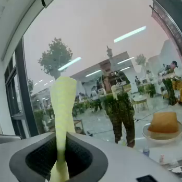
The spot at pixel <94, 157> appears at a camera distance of 79 millimeters.
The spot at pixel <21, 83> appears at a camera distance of 789 millimeters.
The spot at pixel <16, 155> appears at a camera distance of 48 millimeters.
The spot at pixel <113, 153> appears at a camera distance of 87 millimeters.
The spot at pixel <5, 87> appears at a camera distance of 1069 millimeters.
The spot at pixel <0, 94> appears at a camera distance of 955 millimeters.
